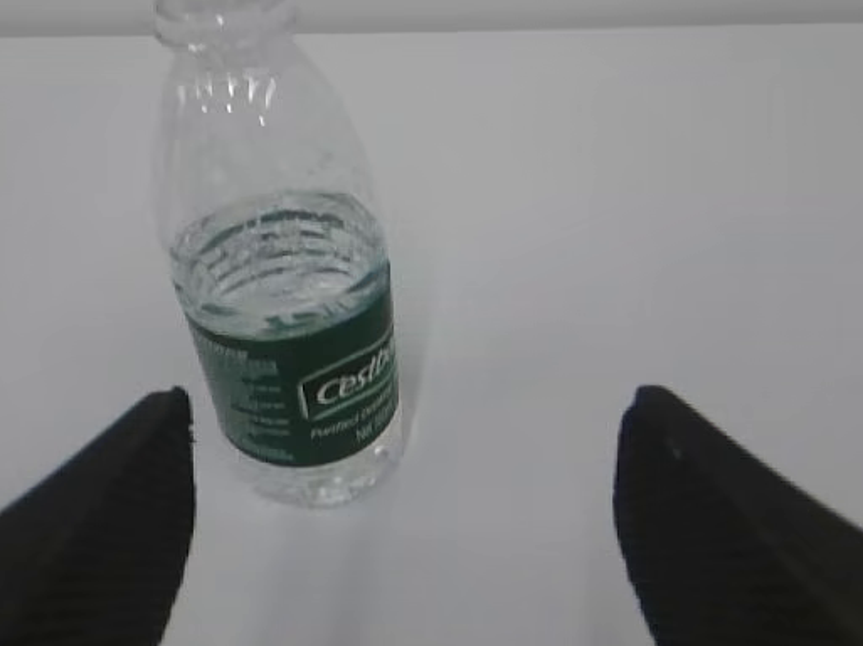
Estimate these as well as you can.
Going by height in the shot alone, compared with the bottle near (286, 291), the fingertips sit lower.
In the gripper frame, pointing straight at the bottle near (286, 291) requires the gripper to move down.
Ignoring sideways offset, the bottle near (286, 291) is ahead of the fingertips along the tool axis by 9.0 cm.
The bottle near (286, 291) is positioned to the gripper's left.
